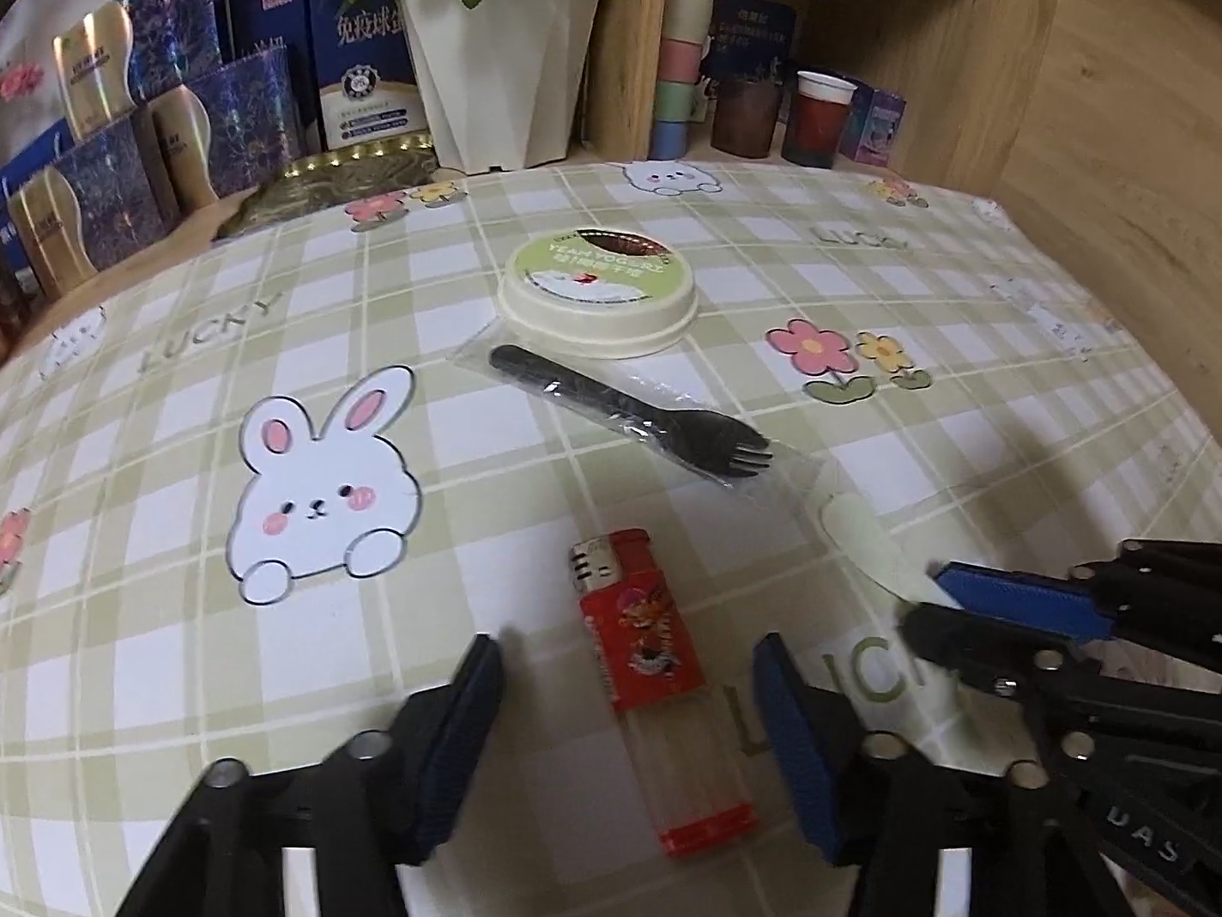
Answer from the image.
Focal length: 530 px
| true distance the white flowerpot located at (497, 69) to the lighter located at (687, 774) | 451 mm |
| farther from viewpoint the lighter vs the white flowerpot | the white flowerpot |
| estimated width of the lighter | 22 mm |
